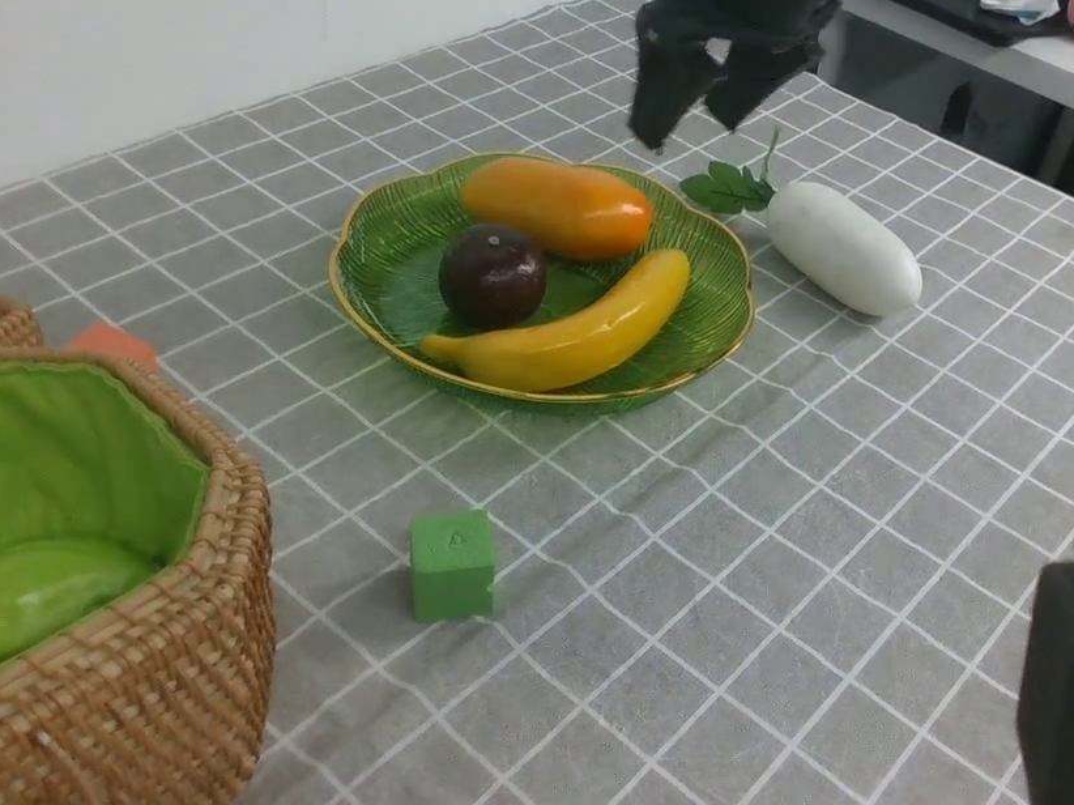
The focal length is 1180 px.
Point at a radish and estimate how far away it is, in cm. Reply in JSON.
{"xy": [834, 241], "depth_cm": 76.0}
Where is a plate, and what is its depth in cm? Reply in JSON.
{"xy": [404, 225], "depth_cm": 72.6}
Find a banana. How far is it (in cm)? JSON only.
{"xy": [537, 358], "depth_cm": 62.3}
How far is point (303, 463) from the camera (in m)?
0.59
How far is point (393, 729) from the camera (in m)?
0.49
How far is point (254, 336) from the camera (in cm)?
66.6
